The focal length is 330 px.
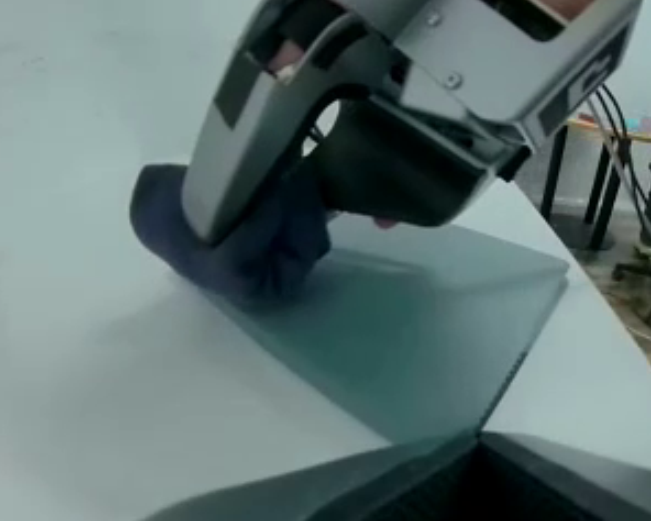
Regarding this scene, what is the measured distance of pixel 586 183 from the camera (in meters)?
1.746

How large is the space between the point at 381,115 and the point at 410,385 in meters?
0.121

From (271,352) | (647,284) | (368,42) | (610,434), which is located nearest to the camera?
(610,434)

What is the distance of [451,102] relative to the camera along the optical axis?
10.4cm

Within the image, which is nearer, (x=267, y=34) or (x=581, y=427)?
(x=581, y=427)

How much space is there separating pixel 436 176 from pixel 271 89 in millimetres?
78

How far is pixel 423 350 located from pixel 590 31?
141 mm

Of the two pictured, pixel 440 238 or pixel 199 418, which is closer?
pixel 199 418

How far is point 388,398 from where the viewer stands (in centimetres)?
12.2

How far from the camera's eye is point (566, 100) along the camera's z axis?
9.0 cm

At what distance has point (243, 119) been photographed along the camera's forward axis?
0.137 meters

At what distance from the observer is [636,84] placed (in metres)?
1.437

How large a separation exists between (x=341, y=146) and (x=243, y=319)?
0.324 ft

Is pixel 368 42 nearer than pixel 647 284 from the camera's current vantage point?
Yes

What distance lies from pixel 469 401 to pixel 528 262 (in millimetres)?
115

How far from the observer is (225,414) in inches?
5.18

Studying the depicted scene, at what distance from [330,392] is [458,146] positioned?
0.117m

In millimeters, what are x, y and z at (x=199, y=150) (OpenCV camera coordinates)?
(-58, -48, 156)

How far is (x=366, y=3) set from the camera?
107 millimetres

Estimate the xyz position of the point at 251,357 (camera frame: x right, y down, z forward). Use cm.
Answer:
(-3.4, 4.3, 15.7)

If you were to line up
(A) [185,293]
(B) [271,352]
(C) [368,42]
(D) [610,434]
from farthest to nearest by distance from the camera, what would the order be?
(A) [185,293]
(B) [271,352]
(C) [368,42]
(D) [610,434]

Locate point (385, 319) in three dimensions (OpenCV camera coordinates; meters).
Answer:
(0.028, 0.029, 0.160)

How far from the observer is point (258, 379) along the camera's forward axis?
14.5 centimetres
